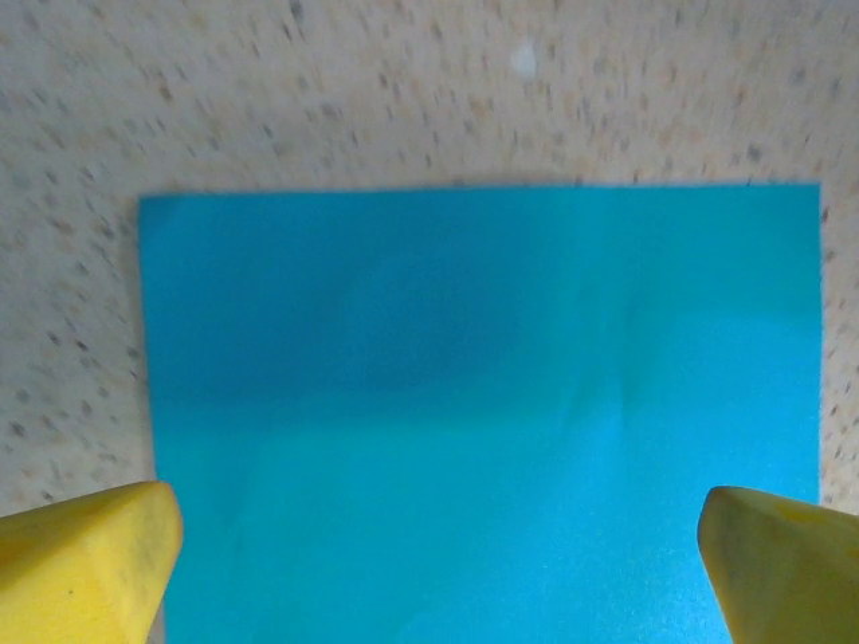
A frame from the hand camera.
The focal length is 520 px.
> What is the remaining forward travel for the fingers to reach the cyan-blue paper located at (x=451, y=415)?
about 53 millimetres
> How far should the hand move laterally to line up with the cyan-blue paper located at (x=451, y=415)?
right 4 millimetres
